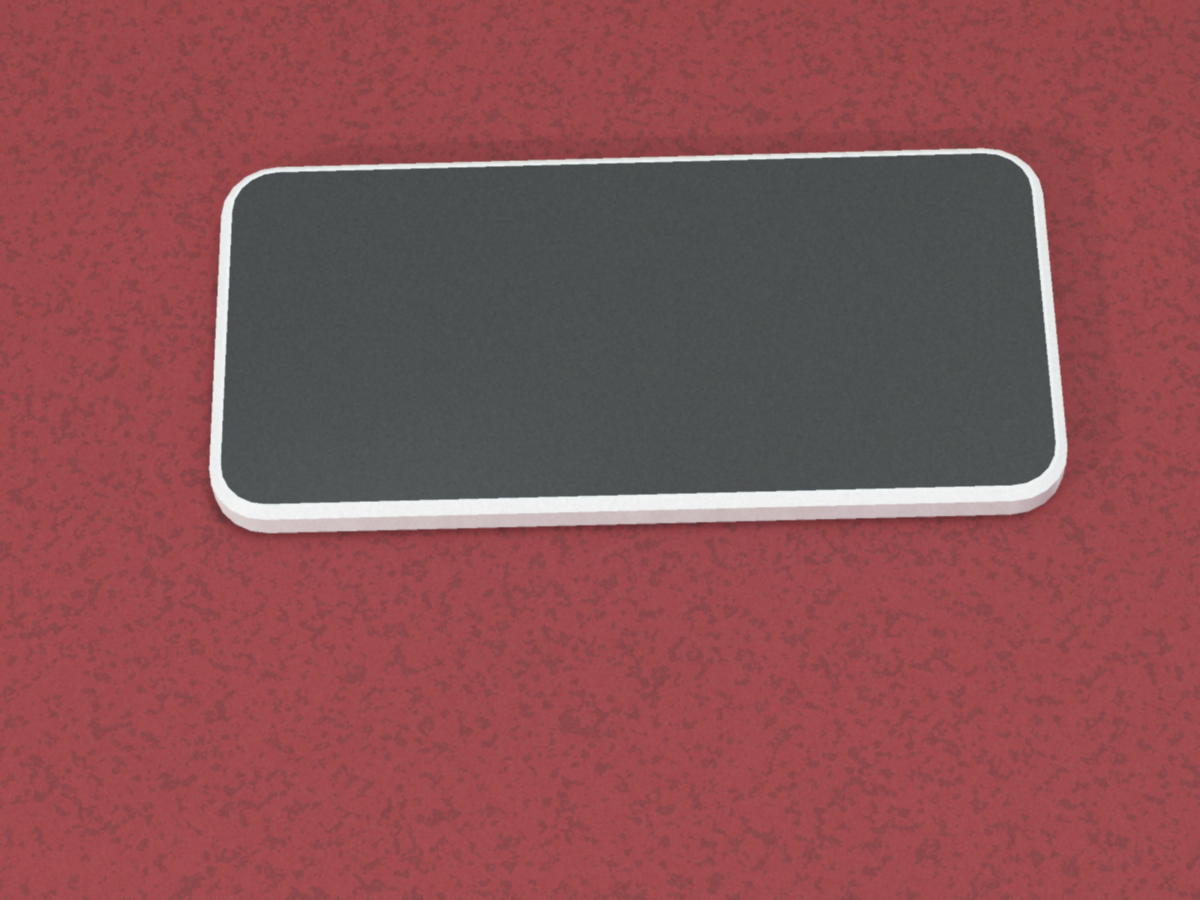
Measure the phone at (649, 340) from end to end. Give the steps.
Real size ~ 14.1 cm
Opposite edges: (215, 351), (1055, 330)
Apparent size = sqrt((1055 - 215)**2 + (351 - 330)**2) = 840 px
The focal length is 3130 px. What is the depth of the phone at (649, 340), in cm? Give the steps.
Distance from the camera = focal length * real size / apparent size = 3130 * 14.1 / 840 = 52.5 cm
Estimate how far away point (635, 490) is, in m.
0.515
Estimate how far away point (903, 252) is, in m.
0.534
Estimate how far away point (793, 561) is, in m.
0.517
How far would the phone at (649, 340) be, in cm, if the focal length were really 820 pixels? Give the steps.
Distance from the camera = focal length * real size / apparent size = 820 * 14.1 / 840 = 13.8 cm
